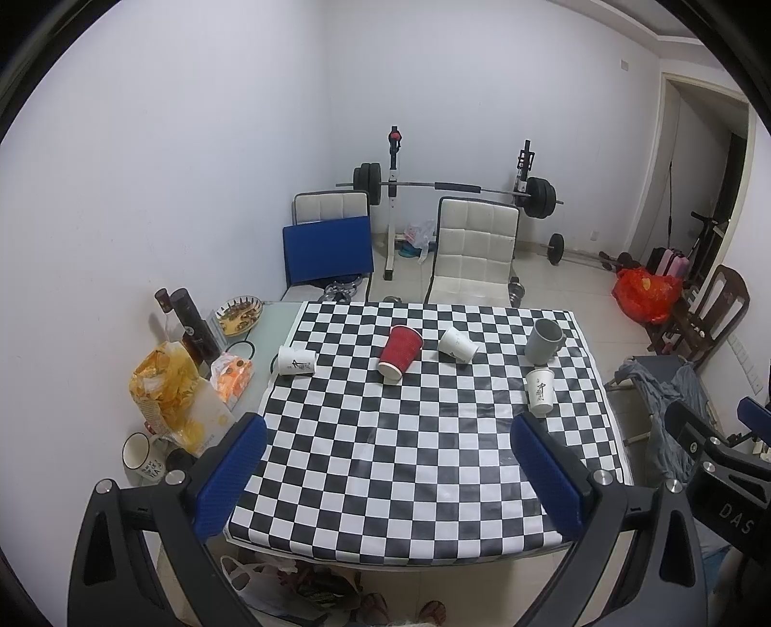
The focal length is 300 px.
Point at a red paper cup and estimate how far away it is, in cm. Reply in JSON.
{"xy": [399, 356], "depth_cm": 67.5}
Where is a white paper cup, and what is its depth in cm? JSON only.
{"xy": [457, 344], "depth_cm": 71.3}
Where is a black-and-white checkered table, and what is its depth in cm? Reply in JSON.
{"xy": [410, 457], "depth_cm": 55.8}
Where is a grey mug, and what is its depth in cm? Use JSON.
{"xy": [543, 340], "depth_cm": 66.5}
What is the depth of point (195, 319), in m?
0.591
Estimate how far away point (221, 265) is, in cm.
86.6
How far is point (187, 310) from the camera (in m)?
0.567
